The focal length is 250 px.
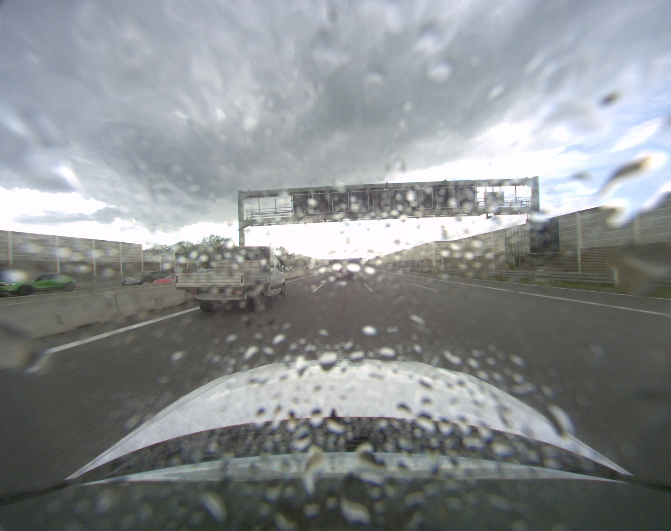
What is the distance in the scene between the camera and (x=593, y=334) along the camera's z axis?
204 inches

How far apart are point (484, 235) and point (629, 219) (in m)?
17.8

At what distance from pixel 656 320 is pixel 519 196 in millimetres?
19241

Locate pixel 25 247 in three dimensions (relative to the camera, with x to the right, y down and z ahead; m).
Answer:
(-34.45, -1.74, 27.50)

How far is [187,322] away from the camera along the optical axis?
6.93 meters

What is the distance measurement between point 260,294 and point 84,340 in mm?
4550

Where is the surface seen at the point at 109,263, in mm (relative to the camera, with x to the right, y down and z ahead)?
(-33516, -12, 36422)

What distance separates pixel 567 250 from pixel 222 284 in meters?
27.6

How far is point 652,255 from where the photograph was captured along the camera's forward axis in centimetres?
1582

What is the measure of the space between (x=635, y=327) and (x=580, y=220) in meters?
20.2

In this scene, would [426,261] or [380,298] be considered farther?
[426,261]

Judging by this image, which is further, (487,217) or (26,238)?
(26,238)

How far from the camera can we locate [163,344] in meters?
5.08

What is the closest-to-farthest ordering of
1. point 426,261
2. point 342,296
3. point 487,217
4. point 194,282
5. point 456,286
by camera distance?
point 194,282
point 342,296
point 456,286
point 487,217
point 426,261

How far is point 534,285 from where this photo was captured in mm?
16461

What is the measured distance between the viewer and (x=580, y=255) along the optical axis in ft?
67.9

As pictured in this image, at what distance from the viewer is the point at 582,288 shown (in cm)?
1506

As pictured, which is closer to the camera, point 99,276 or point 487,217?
point 487,217

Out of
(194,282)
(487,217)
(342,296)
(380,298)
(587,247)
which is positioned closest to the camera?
(194,282)

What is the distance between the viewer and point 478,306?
351 inches

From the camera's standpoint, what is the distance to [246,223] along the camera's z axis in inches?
881

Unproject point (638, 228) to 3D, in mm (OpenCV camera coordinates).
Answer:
(19671, -2319, 16554)

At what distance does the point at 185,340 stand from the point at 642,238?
1017 inches
